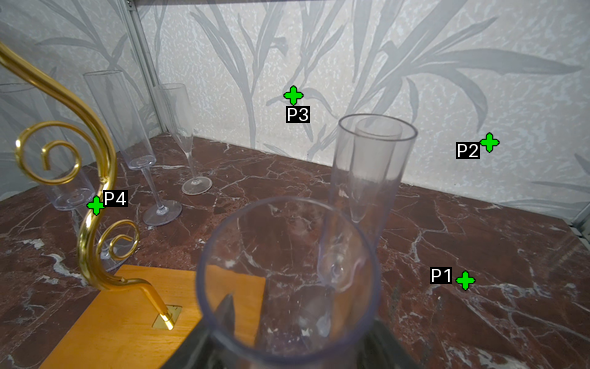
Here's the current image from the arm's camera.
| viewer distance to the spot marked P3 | 57.3 cm |
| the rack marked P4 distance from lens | 15.7 cm |
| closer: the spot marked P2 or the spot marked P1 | the spot marked P1 |
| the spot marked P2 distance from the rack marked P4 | 65.4 cm |
